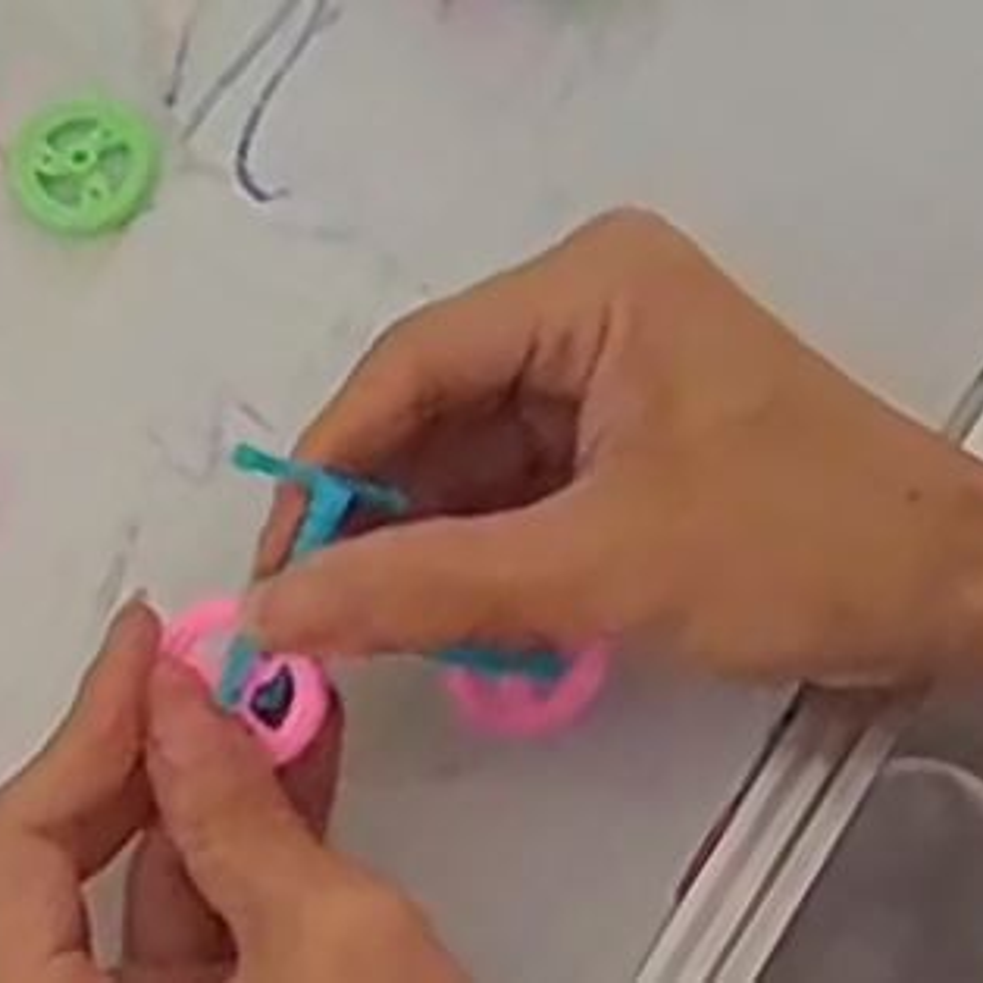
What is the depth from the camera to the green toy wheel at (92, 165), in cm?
37.8
